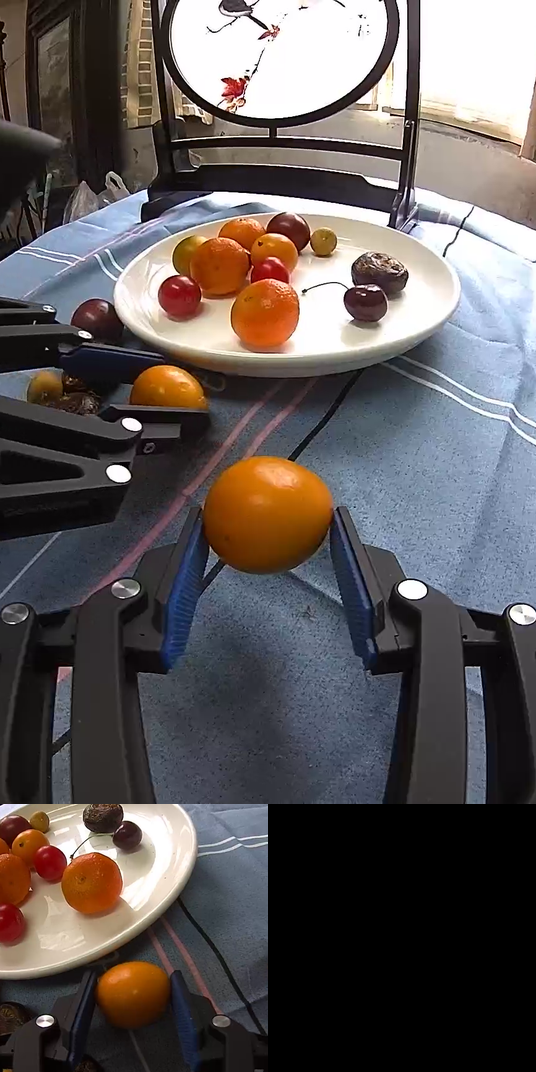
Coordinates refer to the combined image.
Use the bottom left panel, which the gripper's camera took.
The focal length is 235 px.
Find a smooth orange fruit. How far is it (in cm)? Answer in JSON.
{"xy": [134, 993], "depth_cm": 10.5}
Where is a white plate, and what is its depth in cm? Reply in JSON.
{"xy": [166, 897], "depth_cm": 13.5}
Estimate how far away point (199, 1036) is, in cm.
7.2
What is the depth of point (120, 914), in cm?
16.8
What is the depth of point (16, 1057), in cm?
5.7
